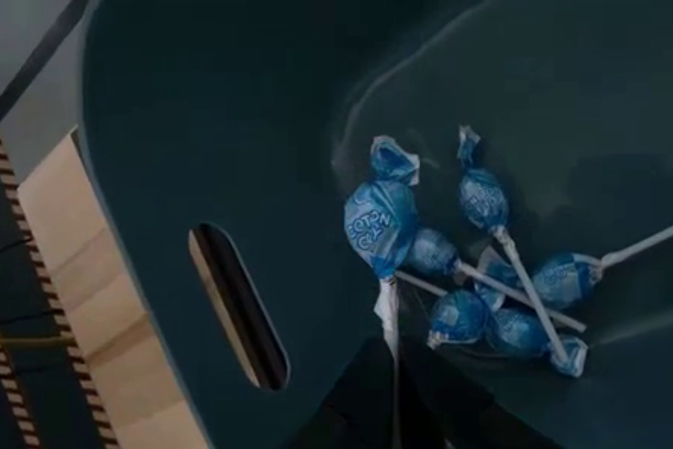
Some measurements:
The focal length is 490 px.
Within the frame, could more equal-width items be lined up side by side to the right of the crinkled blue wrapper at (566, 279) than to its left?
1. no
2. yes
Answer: 1
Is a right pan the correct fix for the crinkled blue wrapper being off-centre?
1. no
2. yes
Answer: 2
